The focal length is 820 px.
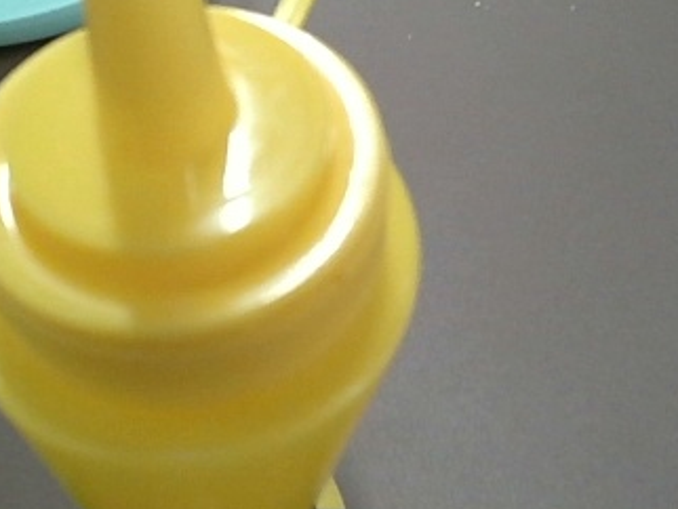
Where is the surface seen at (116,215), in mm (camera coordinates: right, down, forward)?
(-17, -3, 62)

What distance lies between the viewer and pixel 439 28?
32.0 cm

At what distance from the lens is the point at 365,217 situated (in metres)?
0.069

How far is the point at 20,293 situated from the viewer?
63 mm

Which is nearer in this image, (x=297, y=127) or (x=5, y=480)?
(x=297, y=127)

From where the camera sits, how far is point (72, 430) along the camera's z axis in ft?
0.222

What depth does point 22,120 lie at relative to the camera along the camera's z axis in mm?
68

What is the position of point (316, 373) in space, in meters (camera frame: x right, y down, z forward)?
(-0.002, 0.010, 0.071)

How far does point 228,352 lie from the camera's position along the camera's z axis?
6.5 cm

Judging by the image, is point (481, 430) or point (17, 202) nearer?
point (17, 202)

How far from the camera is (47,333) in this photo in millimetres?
64

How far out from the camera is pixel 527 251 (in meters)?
0.258

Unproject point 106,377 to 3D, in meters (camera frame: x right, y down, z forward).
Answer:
(-0.019, 0.010, 0.065)

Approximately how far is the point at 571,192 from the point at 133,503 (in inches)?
8.70

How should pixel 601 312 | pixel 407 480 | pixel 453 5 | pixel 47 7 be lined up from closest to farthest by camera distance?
pixel 407 480
pixel 601 312
pixel 47 7
pixel 453 5

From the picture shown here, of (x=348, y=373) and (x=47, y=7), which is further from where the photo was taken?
(x=47, y=7)

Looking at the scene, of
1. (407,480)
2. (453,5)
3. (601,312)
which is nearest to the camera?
(407,480)

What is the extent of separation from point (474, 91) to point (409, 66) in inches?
1.08

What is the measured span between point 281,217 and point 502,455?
0.175m

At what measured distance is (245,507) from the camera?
0.080 meters

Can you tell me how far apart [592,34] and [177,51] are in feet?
0.933

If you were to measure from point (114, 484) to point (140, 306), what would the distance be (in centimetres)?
2.0
